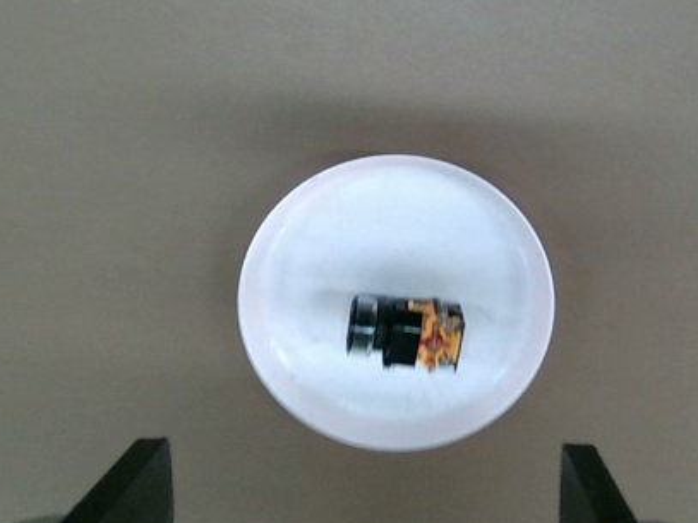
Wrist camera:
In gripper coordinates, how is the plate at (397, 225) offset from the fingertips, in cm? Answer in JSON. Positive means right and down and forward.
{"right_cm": 0.2, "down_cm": -2.9, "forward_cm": 23.4}
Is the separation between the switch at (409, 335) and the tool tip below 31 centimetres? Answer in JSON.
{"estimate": true}
